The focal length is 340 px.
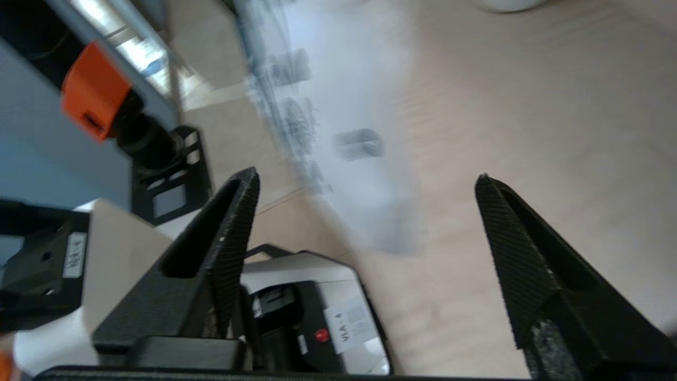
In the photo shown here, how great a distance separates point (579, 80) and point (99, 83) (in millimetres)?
615

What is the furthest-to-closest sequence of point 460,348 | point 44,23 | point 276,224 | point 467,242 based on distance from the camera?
point 276,224 → point 44,23 → point 467,242 → point 460,348

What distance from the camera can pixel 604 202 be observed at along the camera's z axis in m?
0.261

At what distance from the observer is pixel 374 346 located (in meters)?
0.741

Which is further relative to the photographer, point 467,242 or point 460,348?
point 467,242

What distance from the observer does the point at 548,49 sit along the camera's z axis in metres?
0.347

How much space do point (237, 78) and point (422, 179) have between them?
1775mm

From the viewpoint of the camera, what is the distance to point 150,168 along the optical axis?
2.062ft

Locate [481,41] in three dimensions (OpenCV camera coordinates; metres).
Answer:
(0.158, -0.168, 0.377)

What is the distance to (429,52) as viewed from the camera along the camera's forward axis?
15.37 inches

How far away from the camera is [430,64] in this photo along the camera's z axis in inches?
14.95

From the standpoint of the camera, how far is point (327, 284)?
84.1 cm

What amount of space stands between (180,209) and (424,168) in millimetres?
450

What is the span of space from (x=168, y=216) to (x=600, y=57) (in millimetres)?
631

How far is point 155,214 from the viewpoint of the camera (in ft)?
1.986

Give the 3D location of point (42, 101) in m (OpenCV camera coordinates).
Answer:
(-0.742, -0.227, 0.842)

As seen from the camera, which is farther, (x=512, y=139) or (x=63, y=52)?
(x=63, y=52)

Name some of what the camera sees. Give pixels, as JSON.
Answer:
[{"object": "bag", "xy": [349, 122]}]
